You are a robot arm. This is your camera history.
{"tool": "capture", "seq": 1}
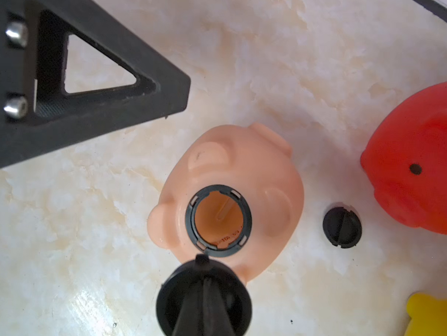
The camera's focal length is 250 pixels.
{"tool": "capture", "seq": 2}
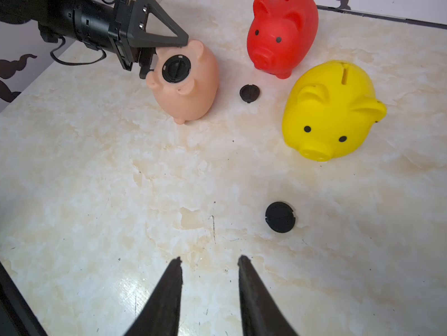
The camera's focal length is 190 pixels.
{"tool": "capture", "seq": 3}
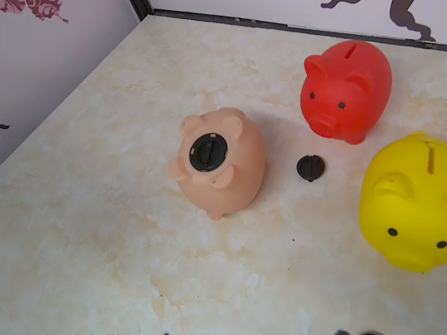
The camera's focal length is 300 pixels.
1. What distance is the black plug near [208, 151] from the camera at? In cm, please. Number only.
33.5
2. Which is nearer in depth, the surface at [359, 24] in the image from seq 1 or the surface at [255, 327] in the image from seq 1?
surface at [255, 327] in the image from seq 1
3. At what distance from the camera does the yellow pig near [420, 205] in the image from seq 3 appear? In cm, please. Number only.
22.8
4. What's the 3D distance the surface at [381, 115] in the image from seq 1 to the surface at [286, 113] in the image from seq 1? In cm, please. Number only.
10.0
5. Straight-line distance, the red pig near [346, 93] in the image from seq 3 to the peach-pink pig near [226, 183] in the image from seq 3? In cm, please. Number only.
16.2
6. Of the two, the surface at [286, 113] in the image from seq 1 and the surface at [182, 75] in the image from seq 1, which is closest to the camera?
surface at [182, 75] in the image from seq 1
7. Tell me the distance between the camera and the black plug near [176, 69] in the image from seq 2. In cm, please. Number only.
26.4
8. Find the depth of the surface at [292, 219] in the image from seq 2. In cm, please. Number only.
25.9
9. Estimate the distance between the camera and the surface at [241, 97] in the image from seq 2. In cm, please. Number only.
34.4
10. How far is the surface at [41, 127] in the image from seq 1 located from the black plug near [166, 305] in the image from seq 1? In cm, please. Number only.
7.5
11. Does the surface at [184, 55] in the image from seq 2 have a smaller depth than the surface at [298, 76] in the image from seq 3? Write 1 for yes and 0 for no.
1
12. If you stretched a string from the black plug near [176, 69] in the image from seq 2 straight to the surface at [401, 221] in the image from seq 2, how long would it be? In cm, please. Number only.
34.6
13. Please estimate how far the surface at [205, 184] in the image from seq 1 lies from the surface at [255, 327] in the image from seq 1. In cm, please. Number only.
15.4
